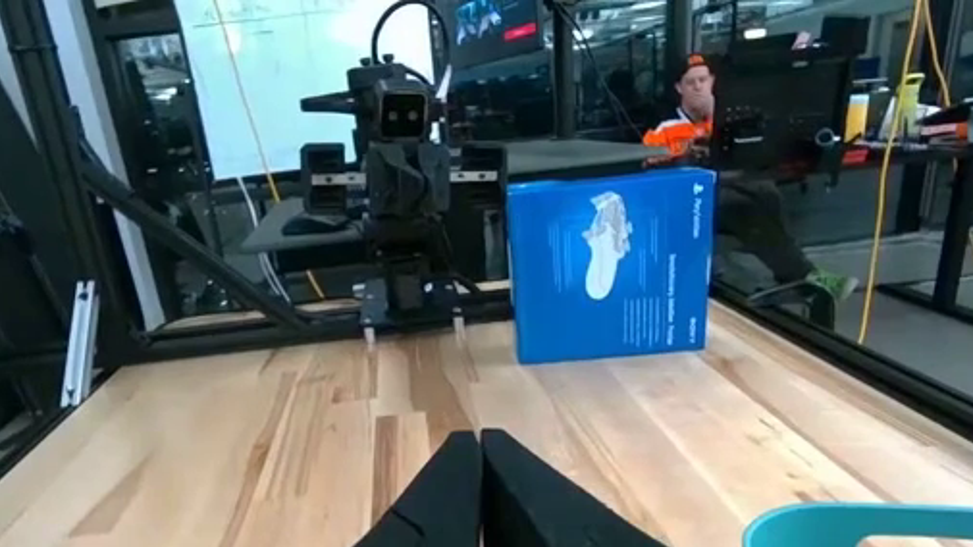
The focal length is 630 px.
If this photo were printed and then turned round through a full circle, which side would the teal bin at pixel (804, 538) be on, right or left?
Right.

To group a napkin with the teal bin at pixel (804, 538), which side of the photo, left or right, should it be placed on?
Right.

